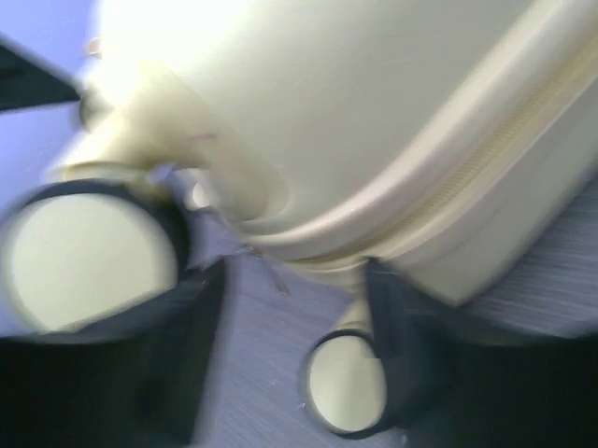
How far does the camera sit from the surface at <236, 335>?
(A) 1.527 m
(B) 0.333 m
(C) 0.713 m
(B)
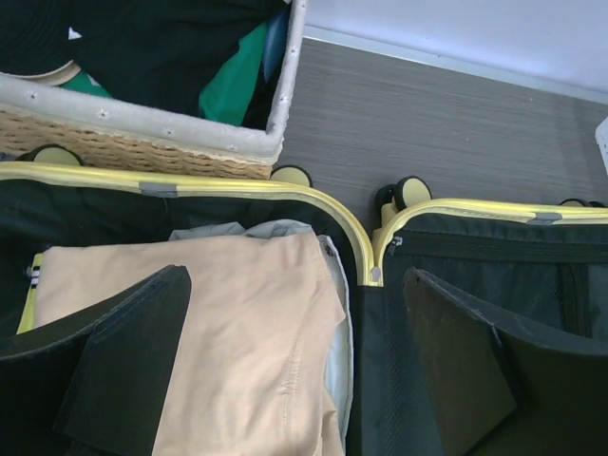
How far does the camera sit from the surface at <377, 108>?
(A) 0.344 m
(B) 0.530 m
(B)
